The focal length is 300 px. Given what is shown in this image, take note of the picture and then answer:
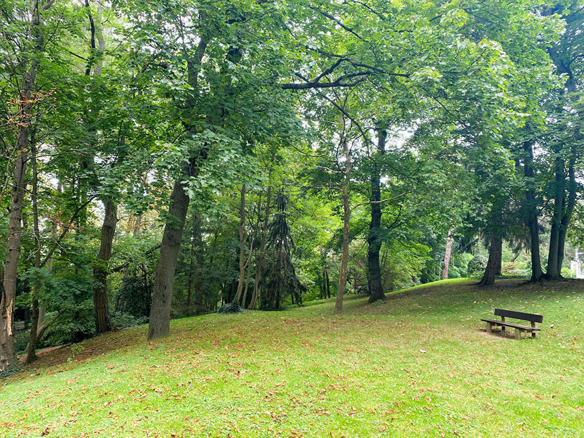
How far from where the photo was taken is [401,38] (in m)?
7.47

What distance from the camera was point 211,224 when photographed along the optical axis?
19703mm

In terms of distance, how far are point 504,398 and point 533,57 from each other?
10250 millimetres

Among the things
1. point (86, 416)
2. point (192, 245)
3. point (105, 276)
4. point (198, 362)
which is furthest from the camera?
point (192, 245)

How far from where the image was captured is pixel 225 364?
5.60 metres

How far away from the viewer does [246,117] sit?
295 inches

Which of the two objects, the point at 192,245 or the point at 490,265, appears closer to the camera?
the point at 490,265

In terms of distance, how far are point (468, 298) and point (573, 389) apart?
9.19 meters

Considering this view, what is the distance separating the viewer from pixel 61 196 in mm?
8883

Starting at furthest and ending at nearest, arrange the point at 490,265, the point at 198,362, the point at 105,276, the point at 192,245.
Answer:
the point at 192,245 → the point at 490,265 → the point at 105,276 → the point at 198,362

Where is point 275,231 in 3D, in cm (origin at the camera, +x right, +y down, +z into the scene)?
(-101, 78, 1803)

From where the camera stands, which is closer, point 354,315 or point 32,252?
point 32,252

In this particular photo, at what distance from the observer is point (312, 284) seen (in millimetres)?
22312

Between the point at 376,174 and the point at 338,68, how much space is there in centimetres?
550

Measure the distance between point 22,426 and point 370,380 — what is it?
476cm

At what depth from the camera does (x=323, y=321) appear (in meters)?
10.4

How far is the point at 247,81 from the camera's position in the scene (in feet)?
21.7

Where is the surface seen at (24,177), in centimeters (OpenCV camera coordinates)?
(-728, -114, 809)

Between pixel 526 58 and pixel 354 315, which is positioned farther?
pixel 354 315

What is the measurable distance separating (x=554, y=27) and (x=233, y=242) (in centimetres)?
1705

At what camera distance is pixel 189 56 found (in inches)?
277

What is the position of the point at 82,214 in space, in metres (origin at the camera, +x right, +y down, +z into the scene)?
(-6.74, -0.13, 9.57)

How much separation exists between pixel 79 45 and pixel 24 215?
733 centimetres
